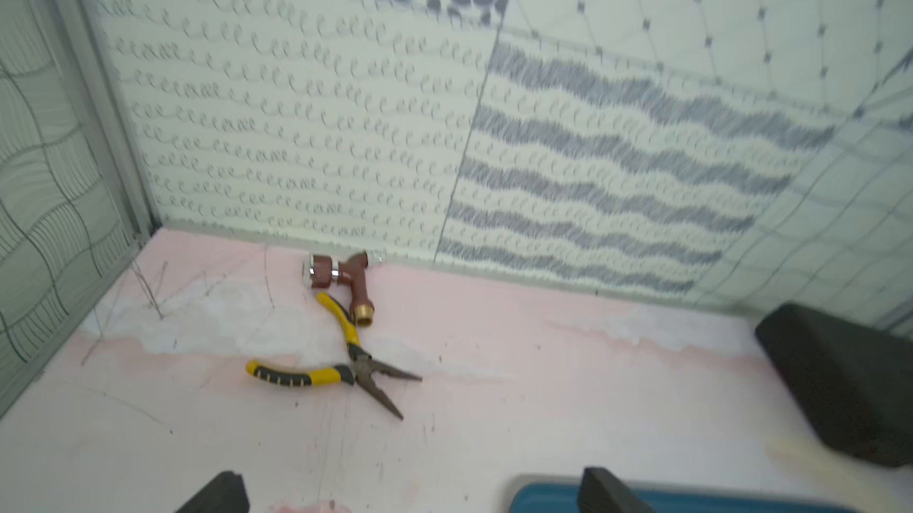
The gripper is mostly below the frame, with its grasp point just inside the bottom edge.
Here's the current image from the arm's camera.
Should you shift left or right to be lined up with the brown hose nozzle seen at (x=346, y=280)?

left

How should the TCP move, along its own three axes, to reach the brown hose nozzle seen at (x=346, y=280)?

78 mm left / 88 mm down / 311 mm forward

